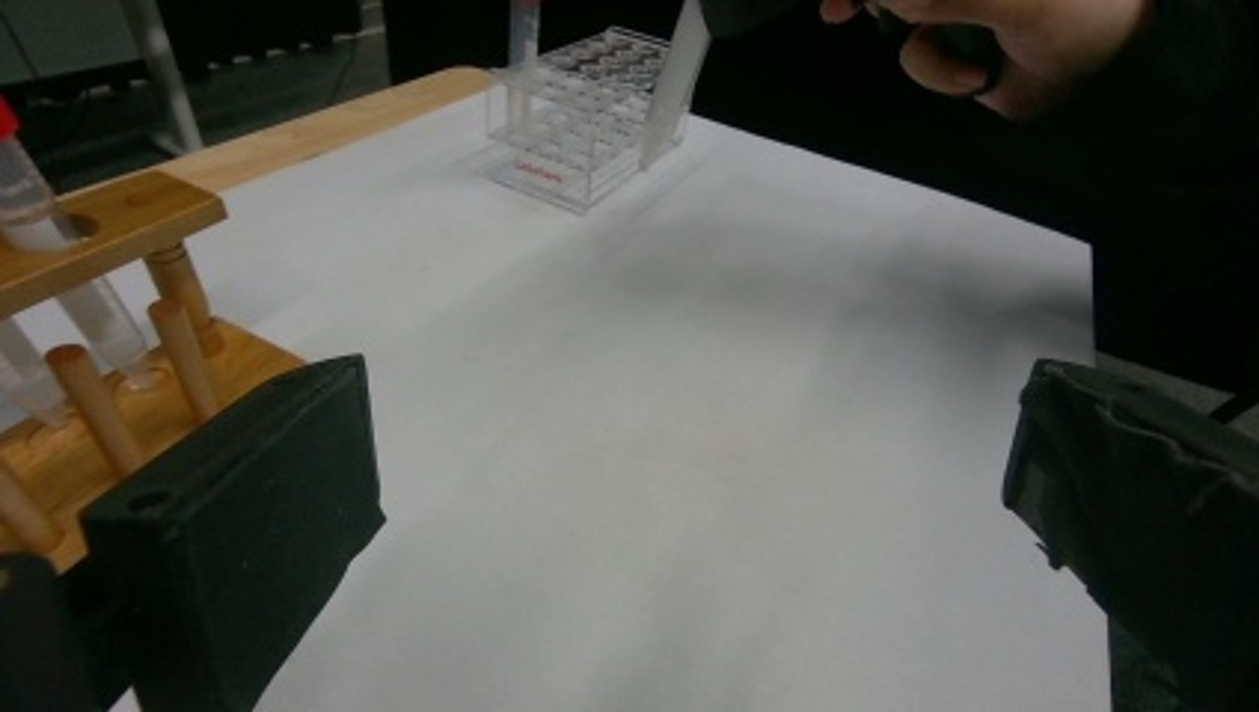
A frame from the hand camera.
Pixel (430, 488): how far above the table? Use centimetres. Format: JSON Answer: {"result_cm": 0}
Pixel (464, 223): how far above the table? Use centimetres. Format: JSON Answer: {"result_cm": 0}
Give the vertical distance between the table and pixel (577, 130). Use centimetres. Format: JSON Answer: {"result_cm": 4}
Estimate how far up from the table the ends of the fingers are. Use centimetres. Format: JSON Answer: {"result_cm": 13}
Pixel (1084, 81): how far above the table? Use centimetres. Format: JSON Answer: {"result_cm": 14}
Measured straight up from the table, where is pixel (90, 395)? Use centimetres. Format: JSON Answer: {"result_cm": 6}
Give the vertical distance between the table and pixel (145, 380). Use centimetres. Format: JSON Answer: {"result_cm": 2}
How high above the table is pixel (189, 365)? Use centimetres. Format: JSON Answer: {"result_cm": 5}
